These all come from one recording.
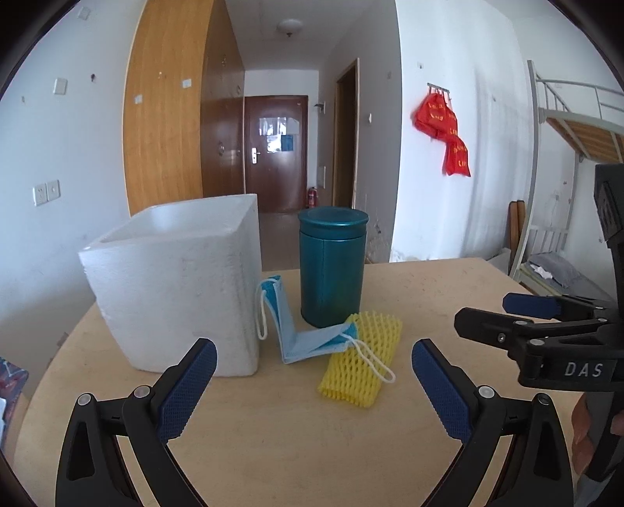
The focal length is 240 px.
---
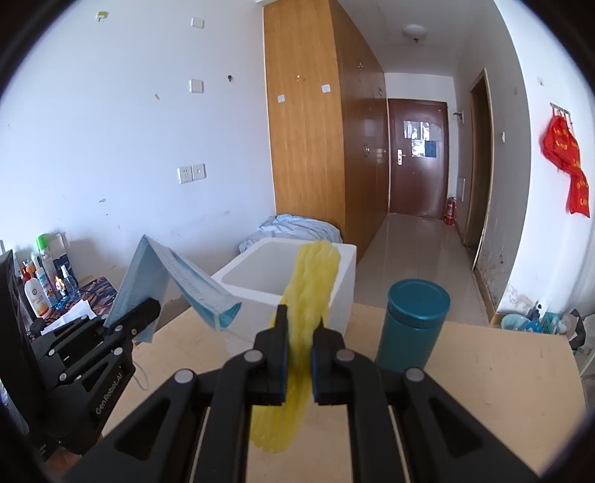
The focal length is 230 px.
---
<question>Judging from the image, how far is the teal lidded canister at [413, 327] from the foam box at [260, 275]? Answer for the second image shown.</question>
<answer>About 25.3 centimeters apart.</answer>
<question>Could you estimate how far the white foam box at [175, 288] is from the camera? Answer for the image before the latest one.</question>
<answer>Looks like 17.3 centimeters.</answer>
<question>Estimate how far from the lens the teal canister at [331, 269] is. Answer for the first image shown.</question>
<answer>Maybe 27.4 centimeters.</answer>
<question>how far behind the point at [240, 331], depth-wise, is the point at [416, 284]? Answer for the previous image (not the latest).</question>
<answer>Roughly 21.2 centimeters farther from the camera.</answer>
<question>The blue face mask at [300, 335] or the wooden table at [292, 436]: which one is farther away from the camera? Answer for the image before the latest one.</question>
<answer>The blue face mask.</answer>
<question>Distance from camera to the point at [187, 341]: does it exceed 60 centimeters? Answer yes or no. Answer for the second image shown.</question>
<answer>no</answer>
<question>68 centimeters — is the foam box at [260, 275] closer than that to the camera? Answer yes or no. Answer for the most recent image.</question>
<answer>yes</answer>
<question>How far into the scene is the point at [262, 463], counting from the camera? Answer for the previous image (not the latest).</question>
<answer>14.8 centimeters, roughly.</answer>
